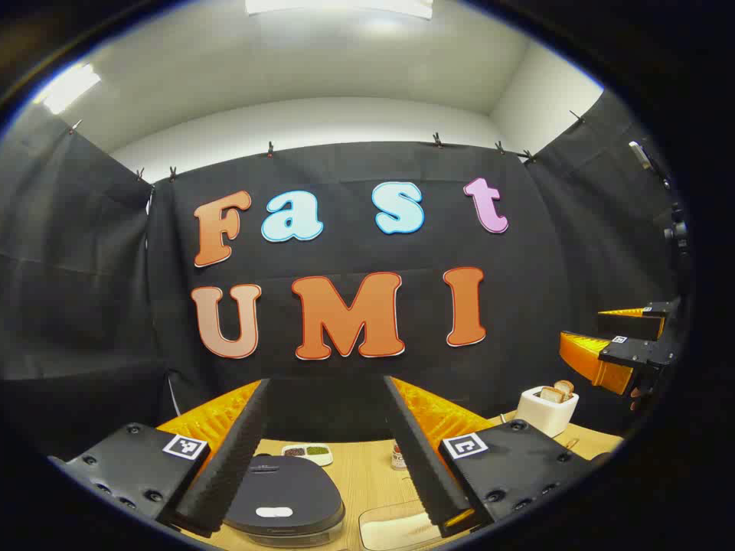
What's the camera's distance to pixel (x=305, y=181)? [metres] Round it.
It's about 0.92 m away.

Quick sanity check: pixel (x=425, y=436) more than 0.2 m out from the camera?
No.

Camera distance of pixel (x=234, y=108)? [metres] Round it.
1.35 m or so.

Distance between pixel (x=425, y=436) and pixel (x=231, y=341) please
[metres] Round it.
~0.89 m

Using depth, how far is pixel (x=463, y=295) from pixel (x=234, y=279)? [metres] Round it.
approx 0.81 m

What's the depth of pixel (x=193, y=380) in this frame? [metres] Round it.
Its depth is about 0.79 m.

